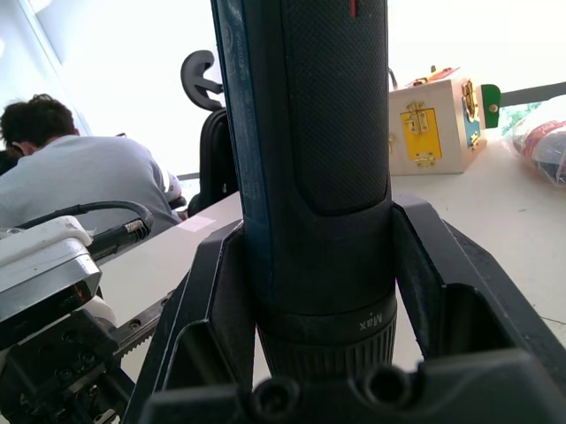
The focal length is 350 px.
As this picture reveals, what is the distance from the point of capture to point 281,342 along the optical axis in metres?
0.085

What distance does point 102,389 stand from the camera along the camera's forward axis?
0.481 feet

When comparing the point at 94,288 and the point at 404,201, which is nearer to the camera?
the point at 404,201

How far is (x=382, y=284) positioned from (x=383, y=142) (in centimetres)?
3.3

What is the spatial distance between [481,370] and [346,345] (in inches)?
1.61

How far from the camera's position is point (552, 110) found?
1.405ft

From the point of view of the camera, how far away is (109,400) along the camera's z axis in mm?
146

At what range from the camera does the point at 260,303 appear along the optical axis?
0.085m

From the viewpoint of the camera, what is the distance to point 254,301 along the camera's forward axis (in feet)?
0.288

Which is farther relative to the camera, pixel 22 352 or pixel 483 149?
pixel 483 149

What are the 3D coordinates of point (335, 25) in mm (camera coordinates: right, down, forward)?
(9, -33, 61)

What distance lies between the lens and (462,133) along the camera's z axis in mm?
502

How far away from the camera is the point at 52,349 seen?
14.0 cm

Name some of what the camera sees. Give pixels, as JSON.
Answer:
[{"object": "person", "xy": [76, 190]}]

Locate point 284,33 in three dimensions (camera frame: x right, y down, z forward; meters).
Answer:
(0.000, -0.031, 0.060)

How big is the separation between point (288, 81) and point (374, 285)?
0.049m

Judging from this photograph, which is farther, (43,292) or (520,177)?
(520,177)
